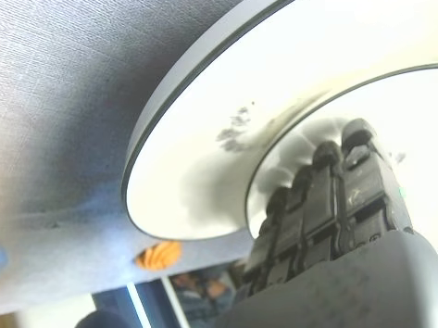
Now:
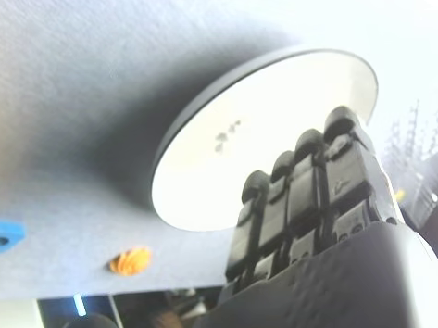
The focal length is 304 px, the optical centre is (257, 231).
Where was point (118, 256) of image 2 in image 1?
[144, 251]
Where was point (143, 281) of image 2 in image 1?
[180, 265]
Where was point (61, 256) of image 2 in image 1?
[73, 264]
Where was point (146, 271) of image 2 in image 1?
[180, 260]
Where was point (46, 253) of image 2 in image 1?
[53, 265]
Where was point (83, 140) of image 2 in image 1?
[32, 143]
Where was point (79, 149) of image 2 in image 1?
[32, 156]
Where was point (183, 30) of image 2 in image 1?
out of view
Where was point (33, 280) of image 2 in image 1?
[51, 287]
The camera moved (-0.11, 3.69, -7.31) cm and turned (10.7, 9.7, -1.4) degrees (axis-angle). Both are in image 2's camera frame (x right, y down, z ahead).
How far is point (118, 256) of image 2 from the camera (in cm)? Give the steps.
In image 1: (144, 251)
Lens distortion: small
With the camera's turn undone = (144, 251) rotated by (-10.7, -9.7, 1.4) degrees = (75, 310)
Disparity in y = 310 - 256 = 54 px
Pixels from centre = 310 - 231 = 79 px
Depth = (focal length * move down - pixels from centre * move ahead) / disparity = (304 * 3.69 - 79 * (-7.31)) / 54 = (1121.76 - (-577.49)) / 54 = 1699.25 / 54 = 31.5 cm
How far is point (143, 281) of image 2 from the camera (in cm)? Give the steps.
In image 1: (180, 265)
Lens distortion: small
With the camera's turn undone = (180, 265) rotated by (-10.7, -9.7, 1.4) degrees = (116, 326)
Disparity in y = 326 - 281 = 45 px
Pixels from centre = 326 - 231 = 95 px
Depth = (focal length * move down - pixels from centre * move ahead) / disparity = (304 * 3.69 - 95 * (-7.31)) / 45 = (1121.76 - (-694.45)) / 45 = 1816.21 / 45 = 40.4 cm
